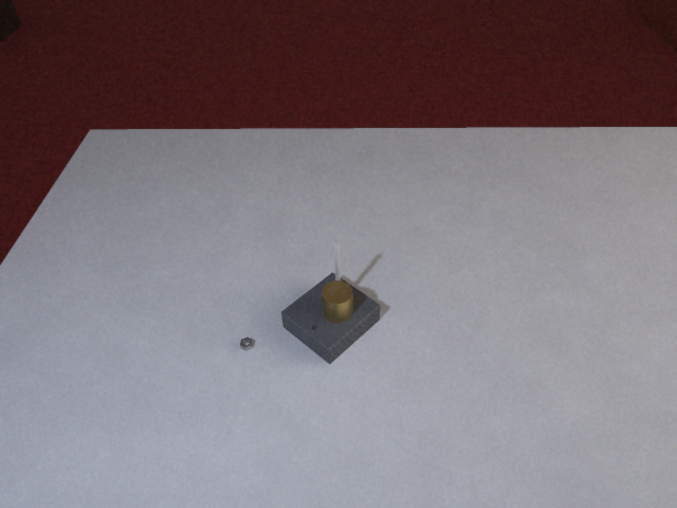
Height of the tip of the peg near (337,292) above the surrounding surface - 2.5 centimetres
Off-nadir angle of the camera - 46 deg
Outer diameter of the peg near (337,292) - 2.5 centimetres
